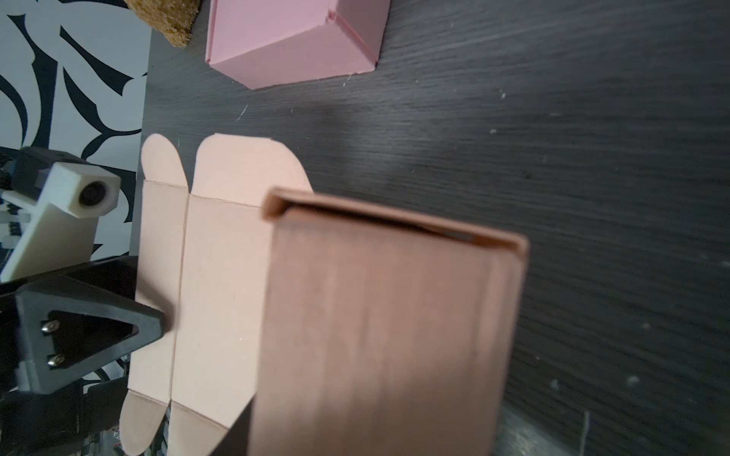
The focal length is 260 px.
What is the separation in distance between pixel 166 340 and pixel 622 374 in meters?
0.238

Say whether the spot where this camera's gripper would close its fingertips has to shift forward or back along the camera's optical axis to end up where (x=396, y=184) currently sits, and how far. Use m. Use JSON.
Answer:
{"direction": "forward", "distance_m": 0.048}

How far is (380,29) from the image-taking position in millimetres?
147

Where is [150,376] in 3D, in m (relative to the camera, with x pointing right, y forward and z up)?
(-0.140, 0.181, -0.096)

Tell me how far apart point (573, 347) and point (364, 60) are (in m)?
0.161

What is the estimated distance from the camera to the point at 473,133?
0.387 feet

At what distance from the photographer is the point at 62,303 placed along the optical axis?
156 millimetres

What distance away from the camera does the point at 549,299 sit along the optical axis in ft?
0.321

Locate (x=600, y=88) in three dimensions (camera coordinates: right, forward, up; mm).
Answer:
(90, 92, 48)

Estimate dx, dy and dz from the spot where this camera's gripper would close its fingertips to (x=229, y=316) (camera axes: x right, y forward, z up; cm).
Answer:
(-7.7, 7.4, -0.2)

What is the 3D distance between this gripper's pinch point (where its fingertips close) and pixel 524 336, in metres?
0.073

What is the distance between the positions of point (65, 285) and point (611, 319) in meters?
0.283

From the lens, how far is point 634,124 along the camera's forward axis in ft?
0.282

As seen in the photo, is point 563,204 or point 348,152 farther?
point 348,152

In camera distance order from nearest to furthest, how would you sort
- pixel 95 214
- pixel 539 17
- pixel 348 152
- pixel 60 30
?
pixel 539 17, pixel 348 152, pixel 95 214, pixel 60 30

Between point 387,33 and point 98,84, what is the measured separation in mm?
671

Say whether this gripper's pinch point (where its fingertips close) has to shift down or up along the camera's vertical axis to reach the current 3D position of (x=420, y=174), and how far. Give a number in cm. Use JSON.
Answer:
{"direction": "up", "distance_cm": 7.8}

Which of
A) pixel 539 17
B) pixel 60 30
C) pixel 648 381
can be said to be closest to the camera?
pixel 648 381

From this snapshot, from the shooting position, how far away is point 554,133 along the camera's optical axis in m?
0.099

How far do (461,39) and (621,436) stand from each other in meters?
0.159

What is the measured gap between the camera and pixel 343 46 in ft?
0.461

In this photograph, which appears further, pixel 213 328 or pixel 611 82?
pixel 213 328

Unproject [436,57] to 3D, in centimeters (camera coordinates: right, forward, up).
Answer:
(4.5, 13.1, 8.3)

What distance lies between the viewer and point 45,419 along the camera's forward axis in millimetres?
313

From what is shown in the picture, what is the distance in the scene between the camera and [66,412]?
33.0 centimetres

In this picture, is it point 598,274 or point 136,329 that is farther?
point 136,329

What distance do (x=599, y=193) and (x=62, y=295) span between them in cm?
27.8
